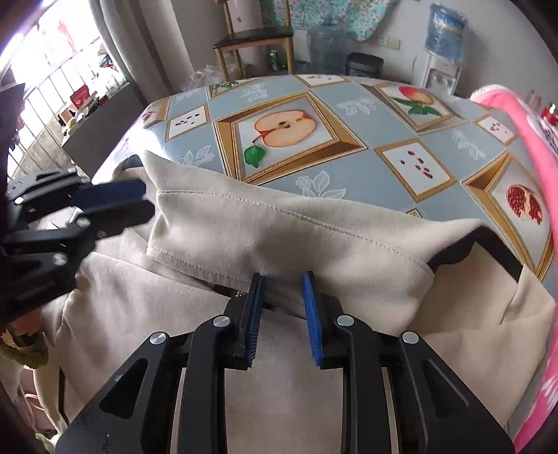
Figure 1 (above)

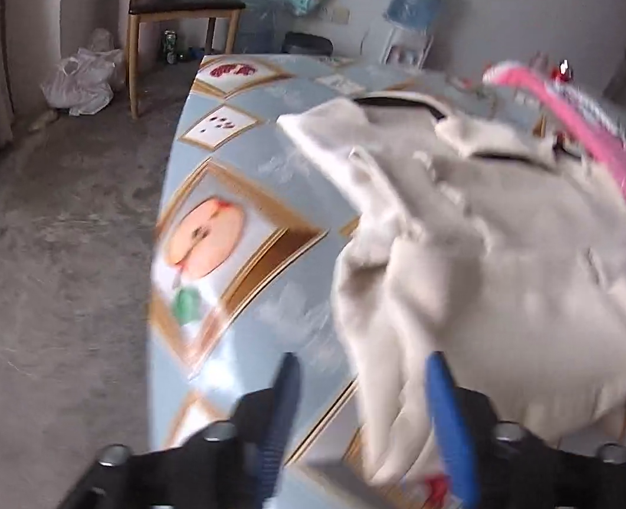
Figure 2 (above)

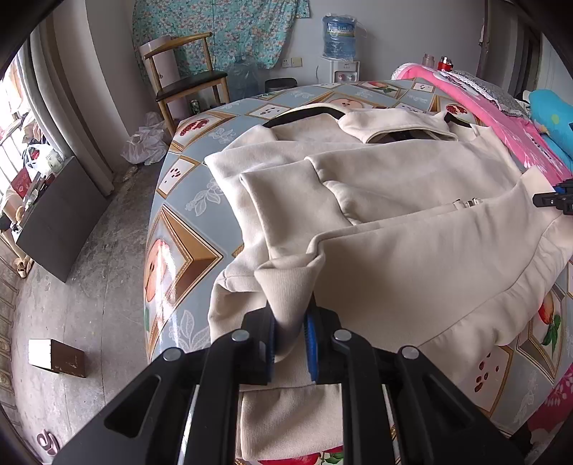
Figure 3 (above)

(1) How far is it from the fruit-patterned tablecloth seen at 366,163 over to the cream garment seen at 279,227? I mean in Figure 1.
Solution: That's roughly 12.3 centimeters.
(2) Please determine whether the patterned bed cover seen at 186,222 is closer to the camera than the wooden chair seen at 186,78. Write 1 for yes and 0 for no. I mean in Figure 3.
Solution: 1
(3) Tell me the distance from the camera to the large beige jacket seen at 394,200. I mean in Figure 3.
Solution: I'd estimate 19.0 centimeters.
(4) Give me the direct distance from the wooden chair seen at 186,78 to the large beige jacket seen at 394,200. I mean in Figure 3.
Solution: That's roughly 148.8 centimeters.
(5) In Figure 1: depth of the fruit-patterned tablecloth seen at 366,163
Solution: It's 19.1 centimeters away.
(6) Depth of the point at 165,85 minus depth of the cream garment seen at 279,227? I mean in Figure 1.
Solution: Approximately 97.6 centimeters.
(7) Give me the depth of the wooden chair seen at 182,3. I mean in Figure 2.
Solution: Maybe 97.5 centimeters.
